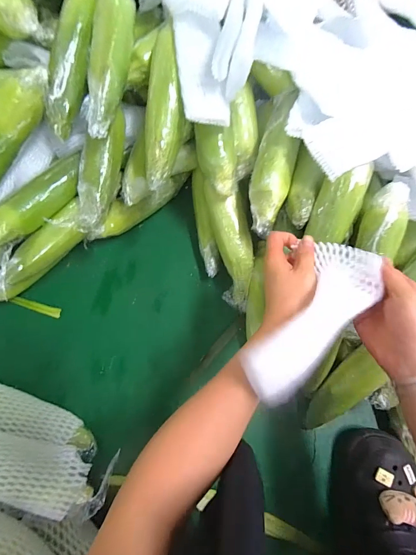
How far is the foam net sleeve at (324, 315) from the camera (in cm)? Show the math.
Opposite edges: (362, 249), (261, 402)
Actual span ≈ 18.7 cm
Span in pixels = √((362 - 261)² + (402 - 249)²) = 183 px
Focal length ≈ 310 px
Depth = focal length · actual span / span in pixels = 310 · 18.7 / 183 = 31.7 cm
